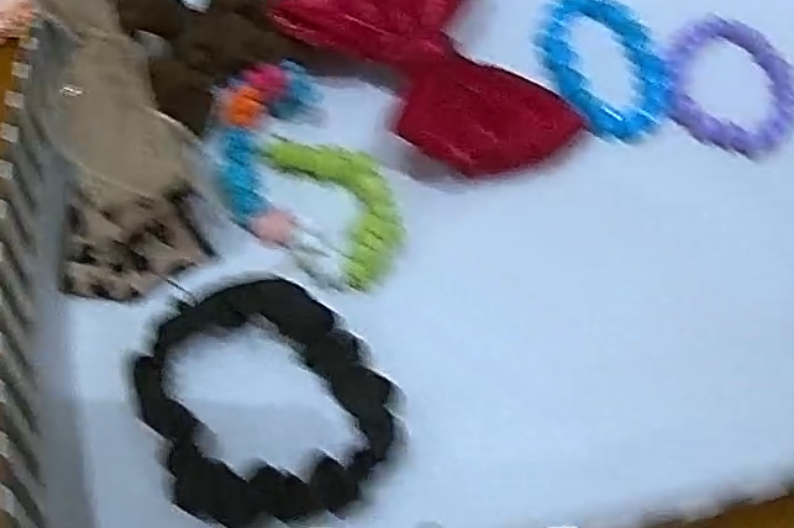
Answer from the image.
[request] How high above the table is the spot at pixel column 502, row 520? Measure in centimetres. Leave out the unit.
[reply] 0.0
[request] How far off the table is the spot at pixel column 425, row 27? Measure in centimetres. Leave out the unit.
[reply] 2.1
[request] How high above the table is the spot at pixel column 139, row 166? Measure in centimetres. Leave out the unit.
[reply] 3.8
